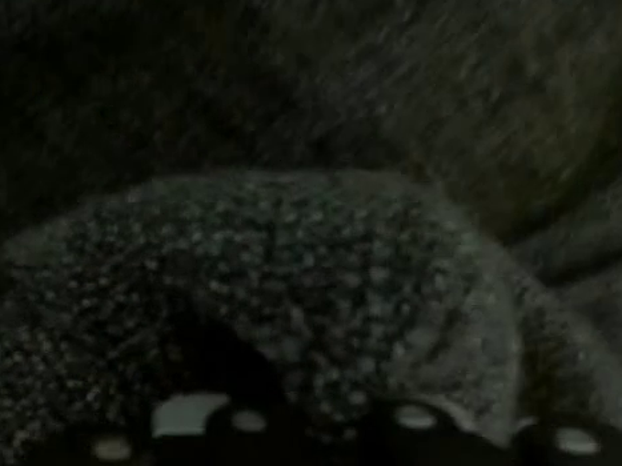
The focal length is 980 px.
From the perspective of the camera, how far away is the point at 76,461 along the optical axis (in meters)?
0.113

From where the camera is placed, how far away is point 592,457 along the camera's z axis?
12.5 cm

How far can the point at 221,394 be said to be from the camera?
0.141 m

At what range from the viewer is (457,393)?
129mm

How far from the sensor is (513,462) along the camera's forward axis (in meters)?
0.117

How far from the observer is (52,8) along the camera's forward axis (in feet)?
0.824

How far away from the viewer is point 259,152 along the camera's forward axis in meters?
0.249
